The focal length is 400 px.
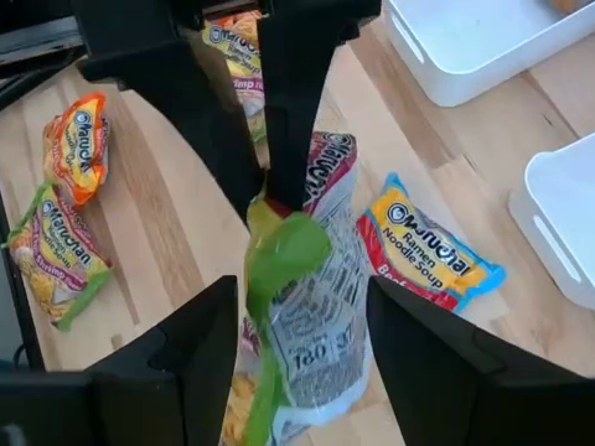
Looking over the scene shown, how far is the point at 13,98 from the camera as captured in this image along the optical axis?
1.777ft

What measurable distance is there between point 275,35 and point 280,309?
0.071 metres

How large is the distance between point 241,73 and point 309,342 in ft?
1.227

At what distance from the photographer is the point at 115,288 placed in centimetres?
45.9

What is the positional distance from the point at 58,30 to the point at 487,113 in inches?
15.81

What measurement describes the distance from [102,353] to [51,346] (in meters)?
0.074

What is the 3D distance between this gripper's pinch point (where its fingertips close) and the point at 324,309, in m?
0.013

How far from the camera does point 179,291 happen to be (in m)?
0.443

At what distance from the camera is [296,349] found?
0.383ft

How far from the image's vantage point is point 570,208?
0.374 m

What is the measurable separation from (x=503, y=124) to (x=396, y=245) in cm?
16.8

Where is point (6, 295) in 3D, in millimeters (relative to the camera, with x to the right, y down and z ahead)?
(-386, 96, 495)

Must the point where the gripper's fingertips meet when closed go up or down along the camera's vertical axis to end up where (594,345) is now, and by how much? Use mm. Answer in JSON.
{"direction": "down", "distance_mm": 85}

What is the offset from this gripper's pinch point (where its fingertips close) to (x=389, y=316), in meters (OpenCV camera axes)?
(0.018, 0.001, -0.021)

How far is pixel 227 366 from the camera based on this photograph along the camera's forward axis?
8.7 cm

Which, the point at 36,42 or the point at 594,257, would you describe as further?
the point at 594,257

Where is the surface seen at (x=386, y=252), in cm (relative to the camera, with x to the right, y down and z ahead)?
(7.9, 2.6, 36.7)

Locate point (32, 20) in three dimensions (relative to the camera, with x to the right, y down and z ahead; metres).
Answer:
(-0.073, -0.056, 0.104)

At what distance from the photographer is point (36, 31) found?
10.3 cm

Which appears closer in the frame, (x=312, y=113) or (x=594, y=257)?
(x=312, y=113)

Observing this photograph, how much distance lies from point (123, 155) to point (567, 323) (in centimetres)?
50.5

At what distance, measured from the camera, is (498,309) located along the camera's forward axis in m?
0.377

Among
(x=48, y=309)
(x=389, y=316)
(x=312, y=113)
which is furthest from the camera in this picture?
(x=48, y=309)

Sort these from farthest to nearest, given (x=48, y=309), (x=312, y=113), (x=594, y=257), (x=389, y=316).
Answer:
(x=48, y=309), (x=594, y=257), (x=312, y=113), (x=389, y=316)

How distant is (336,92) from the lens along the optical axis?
0.448m

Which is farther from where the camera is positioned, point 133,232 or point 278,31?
point 133,232

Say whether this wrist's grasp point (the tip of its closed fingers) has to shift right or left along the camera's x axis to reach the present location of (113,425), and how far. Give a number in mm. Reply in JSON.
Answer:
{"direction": "left", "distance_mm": 20}
